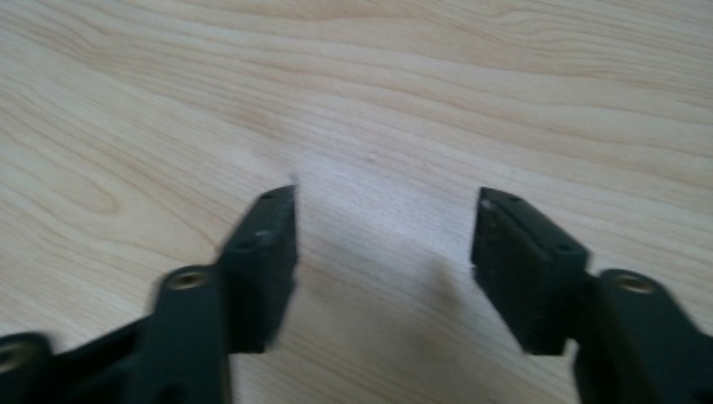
Pixel <288, 42>: less than 20 centimeters from camera?
Yep.
What's the camera depth reading for pixel <390, 305> (centimeters)? Leave out the unit.
11.5
I need to know: is pixel <239, 113> nearer the camera than pixel <79, 285> is?
Nope.
I want the one farther from the camera, pixel <285, 352> or pixel <285, 154>.
pixel <285, 154>
If I'm looking through this camera, how far away is pixel <355, 249> (centimeters)? Leave out the unit.
12.2
